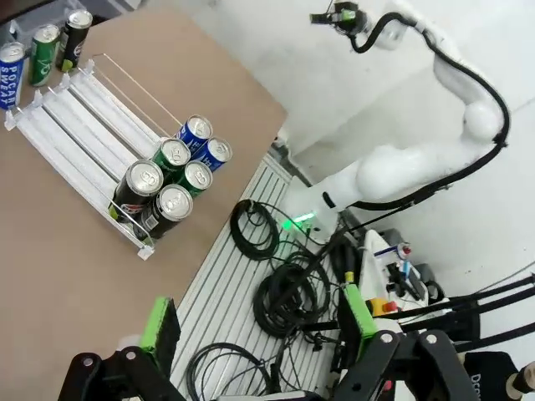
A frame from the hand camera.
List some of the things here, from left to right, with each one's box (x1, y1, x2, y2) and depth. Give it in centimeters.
1. white can rack: [5, 59, 171, 260]; 50.9 cm
2. green soda can: [28, 24, 60, 86]; 37.4 cm
3. black soda can: [56, 9, 93, 72]; 42.6 cm
4. black soda can: [109, 160, 163, 223]; 40.8 cm
5. black soda can: [133, 184, 193, 243]; 42.7 cm
6. green soda can: [151, 139, 191, 181]; 46.2 cm
7. blue soda can: [176, 115, 212, 155]; 51.6 cm
8. green soda can: [177, 160, 213, 198]; 48.0 cm
9. blue soda can: [191, 138, 232, 172]; 52.5 cm
10. red emergency stop button: [382, 302, 398, 312]; 95.6 cm

